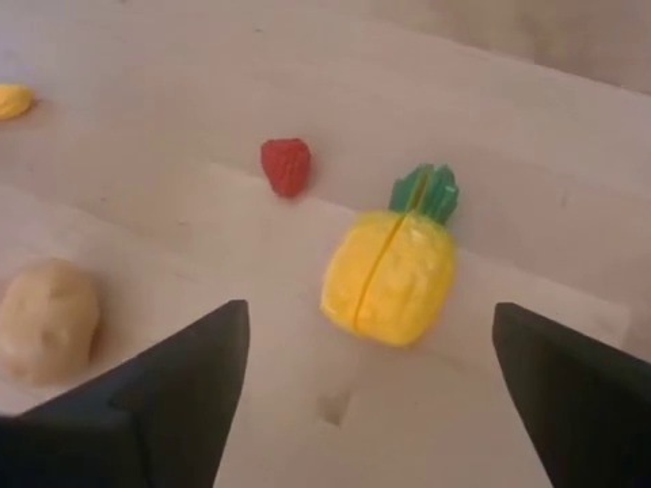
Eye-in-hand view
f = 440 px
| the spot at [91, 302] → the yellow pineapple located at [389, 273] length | 0.143 m |
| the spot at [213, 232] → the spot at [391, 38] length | 0.128 m |
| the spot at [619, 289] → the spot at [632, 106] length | 0.080 m |
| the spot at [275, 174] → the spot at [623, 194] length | 0.151 m |
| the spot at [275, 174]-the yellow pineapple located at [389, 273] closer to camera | the yellow pineapple located at [389, 273] |
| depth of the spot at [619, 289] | 0.179 m |
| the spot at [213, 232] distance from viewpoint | 0.217 m |
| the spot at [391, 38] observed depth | 0.210 m |
